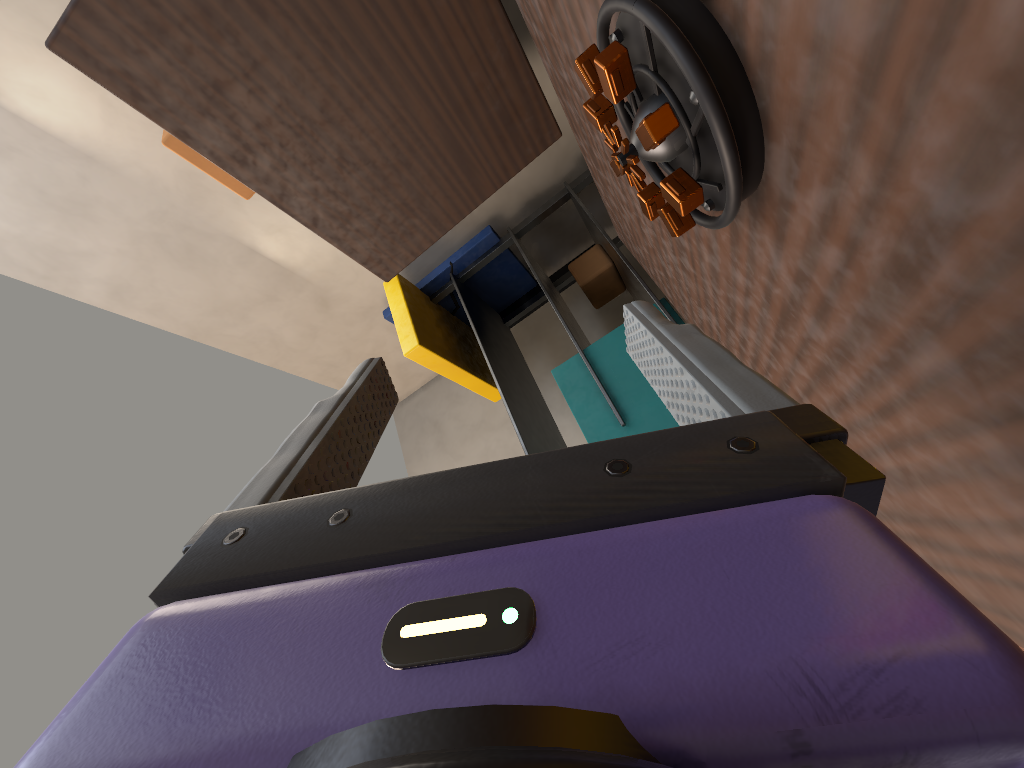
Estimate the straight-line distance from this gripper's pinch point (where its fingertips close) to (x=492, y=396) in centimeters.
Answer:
218.6

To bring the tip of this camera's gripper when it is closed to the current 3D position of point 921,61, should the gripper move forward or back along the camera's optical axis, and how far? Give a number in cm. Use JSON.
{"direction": "forward", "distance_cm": 4.2}

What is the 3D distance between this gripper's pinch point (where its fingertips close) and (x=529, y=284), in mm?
2307

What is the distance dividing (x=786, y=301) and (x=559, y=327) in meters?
2.071

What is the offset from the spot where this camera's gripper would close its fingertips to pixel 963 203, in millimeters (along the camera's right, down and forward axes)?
(291, -101, 69)

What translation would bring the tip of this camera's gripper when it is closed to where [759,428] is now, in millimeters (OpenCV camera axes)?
(46, 21, -116)

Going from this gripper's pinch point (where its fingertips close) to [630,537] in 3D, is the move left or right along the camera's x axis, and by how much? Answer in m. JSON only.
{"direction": "right", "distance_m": 0.019}

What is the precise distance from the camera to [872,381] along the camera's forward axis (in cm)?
48.9

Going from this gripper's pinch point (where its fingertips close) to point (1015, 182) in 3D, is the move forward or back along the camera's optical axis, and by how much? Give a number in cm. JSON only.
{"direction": "forward", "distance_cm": 3.5}

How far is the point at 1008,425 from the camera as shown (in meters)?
0.332

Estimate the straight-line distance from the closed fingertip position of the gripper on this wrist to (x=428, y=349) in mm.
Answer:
1681

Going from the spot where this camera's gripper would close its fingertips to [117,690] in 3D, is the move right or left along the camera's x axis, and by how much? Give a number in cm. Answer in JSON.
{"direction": "left", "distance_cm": 4.7}

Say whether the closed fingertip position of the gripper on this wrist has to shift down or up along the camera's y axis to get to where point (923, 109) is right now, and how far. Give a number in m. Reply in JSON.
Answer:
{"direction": "up", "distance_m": 0.153}

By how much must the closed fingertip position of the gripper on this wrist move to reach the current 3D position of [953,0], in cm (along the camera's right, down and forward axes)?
(22.2, -17.6, 1.2)

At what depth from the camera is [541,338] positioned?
8.759 feet

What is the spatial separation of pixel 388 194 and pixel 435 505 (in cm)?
147.6

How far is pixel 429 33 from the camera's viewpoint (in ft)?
3.392

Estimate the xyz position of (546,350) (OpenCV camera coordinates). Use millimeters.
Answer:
(227, -220, 2622)

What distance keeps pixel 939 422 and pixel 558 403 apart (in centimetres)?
205.3

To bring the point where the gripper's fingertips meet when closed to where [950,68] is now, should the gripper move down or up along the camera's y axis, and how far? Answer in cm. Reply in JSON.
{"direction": "up", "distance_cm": 15.7}
